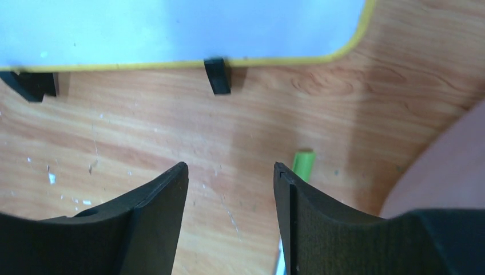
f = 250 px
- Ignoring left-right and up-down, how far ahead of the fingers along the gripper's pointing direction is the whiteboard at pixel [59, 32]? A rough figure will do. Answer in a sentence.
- Moving straight along its axis, the tool tip reaches the level of the whiteboard after 7 centimetres.
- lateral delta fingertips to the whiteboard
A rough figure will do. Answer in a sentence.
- For the fingers to line up with the whiteboard, the hand should shift 11 centimetres to the left.
